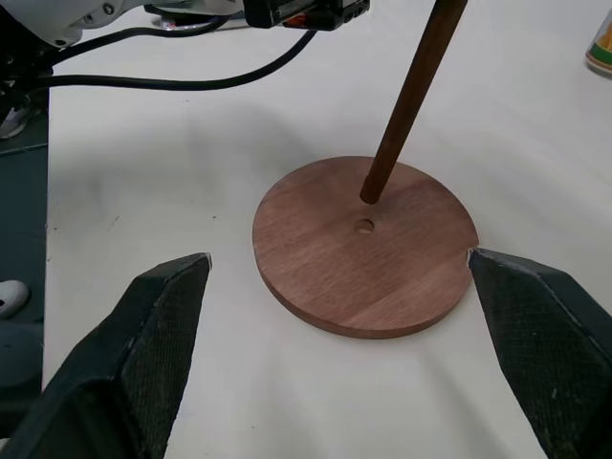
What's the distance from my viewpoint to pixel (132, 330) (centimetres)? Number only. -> 6.3
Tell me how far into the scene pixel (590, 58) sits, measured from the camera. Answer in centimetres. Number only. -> 39.1
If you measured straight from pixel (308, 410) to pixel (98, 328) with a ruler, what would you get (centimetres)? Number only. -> 13.9
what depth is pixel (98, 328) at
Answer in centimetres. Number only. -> 6.4
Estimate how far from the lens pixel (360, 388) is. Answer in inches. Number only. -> 7.3
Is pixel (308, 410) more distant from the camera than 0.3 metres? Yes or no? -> no
